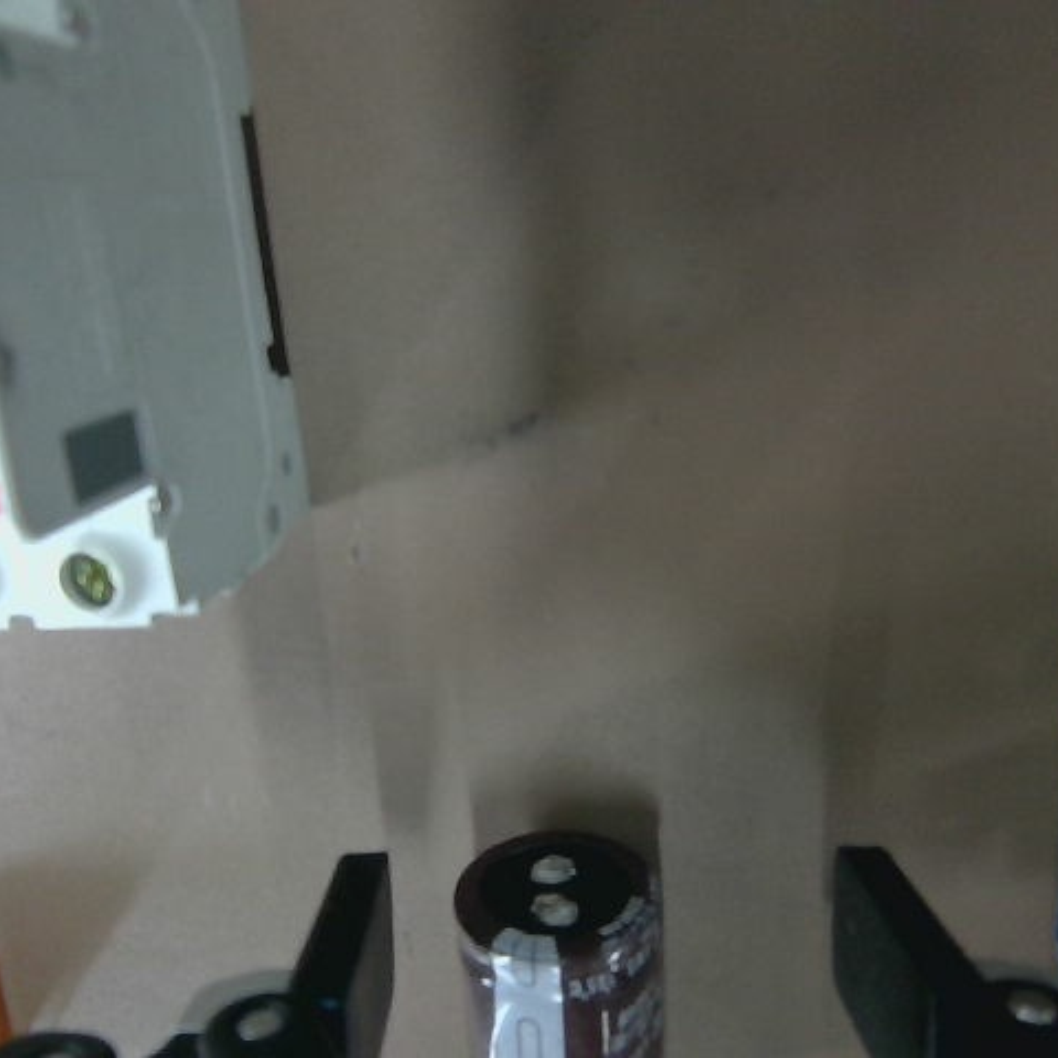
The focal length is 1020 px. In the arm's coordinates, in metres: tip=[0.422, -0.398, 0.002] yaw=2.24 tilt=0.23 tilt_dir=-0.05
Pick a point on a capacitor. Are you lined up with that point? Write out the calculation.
Capacitor: pixel (560, 955)
Spot straight below the gripper: (607, 898)
Error right in the image: about -0.004 m
Error up in the image: about 0.006 m (measured in the arm's xy plane; from this camera angle, the point appears below the landing spot)
Image right, in the arm's axes = (cos(yaw), sin(yaw)) = (cos(2.24), sin(2.24)) = (-0.620, 0.784)
Image up, in the arm's axes = (-sin(yaw), cos(yaw)) = (-0.784, -0.620)
Move = error right * image right + error up * image up = -0.004 * (-0.620, 0.784) + 0.006 * (-0.784, -0.620) = (-0.002, -0.007) m
Target = tip + move = (0.422, -0.398) + (-0.002, -0.007) = (0.420, -0.405) m
Length of the move = sqrt((-0.002)^2 + (-0.007)^2) = 0.007 m
Lined up (within 0.02 m)? 0.007 < 0.02, so yes
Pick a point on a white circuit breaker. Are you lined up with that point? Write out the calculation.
White circuit breaker: pixel (62, 309)
Spot straight below the gripper: (607, 898)
Error right in the image: about -0.048 m
Error up in the image: about 0.094 m
Image right, in the arm's axes = (cos(yaw), sin(yaw)) = (cos(2.24), sin(2.24)) = (-0.620, 0.784)
Image up, in the arm's axes = (-sin(yaw), cos(yaw)) = (-0.784, -0.620)
Move = error right * image right + error up * image up = -0.048 * (-0.620, 0.784) + 0.094 * (-0.784, -0.620) = (-0.044, -0.096) m
Target = tip + move = (0.422, -0.398) + (-0.044, -0.096) = (0.378, -0.494) m
Length of the move = sqrt((-0.044)^2 + (-0.096)^2) = 0.106 m
Lined up (within 0.02 m)? 0.106 >= 0.02, so no
